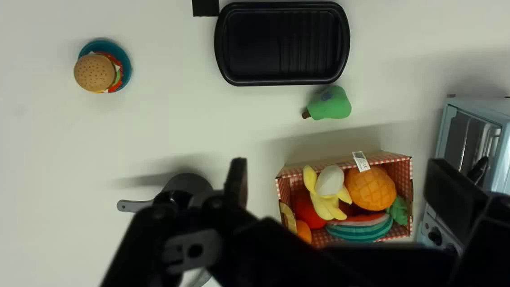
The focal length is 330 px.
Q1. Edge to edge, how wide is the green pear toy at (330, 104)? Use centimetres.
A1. ~8.6 centimetres

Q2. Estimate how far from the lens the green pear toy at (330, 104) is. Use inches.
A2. ~25.2 inches

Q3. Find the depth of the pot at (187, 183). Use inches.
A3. ~25.8 inches

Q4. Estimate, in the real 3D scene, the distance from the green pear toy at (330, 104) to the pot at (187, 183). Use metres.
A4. ~0.322 metres

